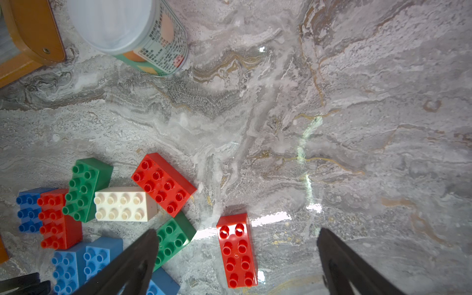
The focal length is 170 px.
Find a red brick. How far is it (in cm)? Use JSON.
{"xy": [237, 257], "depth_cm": 16.9}
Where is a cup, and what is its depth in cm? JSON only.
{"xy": [143, 38], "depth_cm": 12.5}
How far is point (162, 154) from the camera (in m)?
0.196
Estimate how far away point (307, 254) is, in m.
0.179
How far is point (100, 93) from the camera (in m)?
0.203
